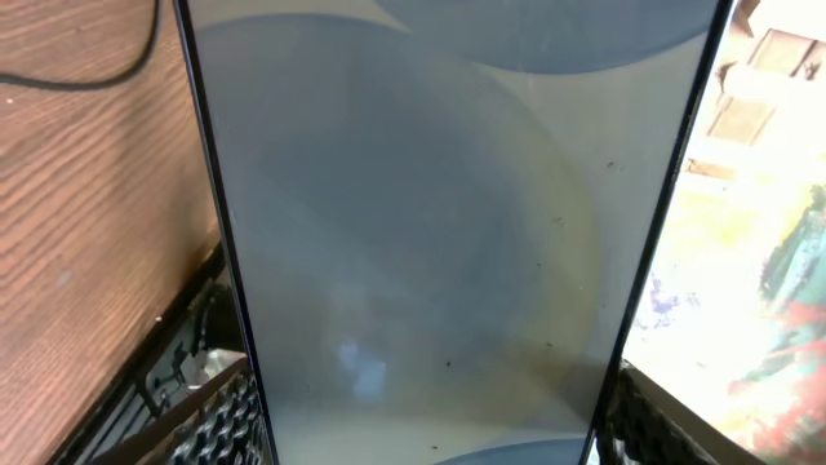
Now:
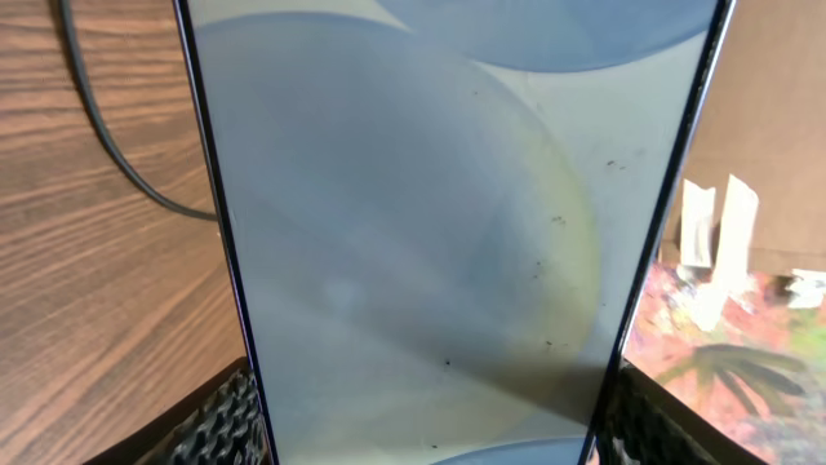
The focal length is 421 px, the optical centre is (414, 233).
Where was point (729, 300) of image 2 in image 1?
hidden
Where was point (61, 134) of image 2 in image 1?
out of view
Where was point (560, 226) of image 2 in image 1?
moved
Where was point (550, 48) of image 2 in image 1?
moved
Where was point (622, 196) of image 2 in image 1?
moved
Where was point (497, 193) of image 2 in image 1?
moved
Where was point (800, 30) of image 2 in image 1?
out of view
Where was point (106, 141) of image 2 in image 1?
out of view
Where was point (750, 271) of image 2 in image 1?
hidden
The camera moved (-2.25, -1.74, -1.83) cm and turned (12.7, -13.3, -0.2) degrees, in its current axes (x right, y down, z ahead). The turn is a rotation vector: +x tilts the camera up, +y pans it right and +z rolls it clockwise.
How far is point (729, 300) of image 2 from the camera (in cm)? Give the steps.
Match in image 1: hidden, so can't triangulate
Depth ≈ 82.4 cm
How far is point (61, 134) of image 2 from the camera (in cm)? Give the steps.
Match in image 1: out of view, so can't triangulate
Depth ≈ 20.1 cm
